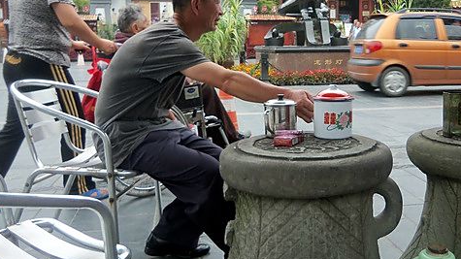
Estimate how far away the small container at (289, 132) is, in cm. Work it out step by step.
Opposite edges: (276, 130), (303, 139)
Real size ≈ 8.2 cm
Size in the image = √((303 − 276)² + (139 − 130)²) = 28 px
Focal length ≈ 500 px
Depth = focal length × real size ÷ size in the image = 500 × 8.2 ÷ 28 = 146.4 cm
